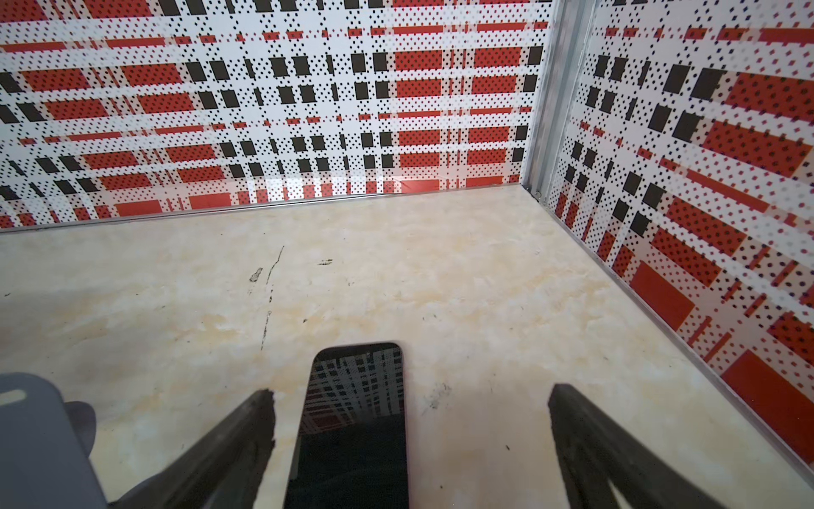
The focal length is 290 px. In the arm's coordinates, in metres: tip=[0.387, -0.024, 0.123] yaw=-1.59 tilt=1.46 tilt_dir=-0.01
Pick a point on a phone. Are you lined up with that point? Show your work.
Phone: at (352, 423)
Spot straight below the gripper: below the picture
Gap right in the picture ≈ -0.045 m
Gap up in the picture ≈ 0.052 m
Picture right, in the arm's axes = (cos(yaw), sin(yaw)) = (cos(-1.59), sin(-1.59)) = (-0.019, -1.000)
Picture up, in the arm's axes = (-sin(yaw), cos(yaw)) = (1.000, -0.019)
Move = gap right * picture right + gap up * picture up = -0.045 * (-0.019, -1.000) + 0.052 * (1.000, -0.019) = (0.053, 0.044) m
Target = tip + move = (0.387, -0.024) + (0.053, 0.044) = (0.440, 0.020) m
Length of the move = sqrt(0.053^2 + 0.044^2) = 0.069 m
Lined up (within 0.02 m)? 0.069 >= 0.02, so no
